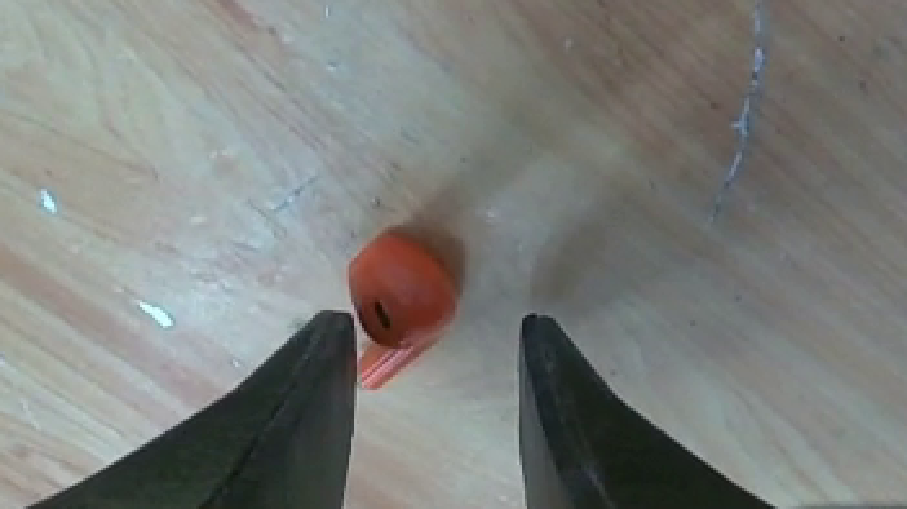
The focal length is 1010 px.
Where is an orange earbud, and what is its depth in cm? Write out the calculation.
Position in the image: (401, 288)
Edges: (357, 312), (455, 301)
Span in pixels = sqrt((455 - 357)**2 + (312 - 301)**2) = 99 px
True span ~ 1.5 cm
Distance from the camera = focal length * true span / span in pixels = 1010 * 1.5 / 99 = 15.3 cm
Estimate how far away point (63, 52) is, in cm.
13.8
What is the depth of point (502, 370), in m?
0.163
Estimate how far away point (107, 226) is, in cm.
15.9
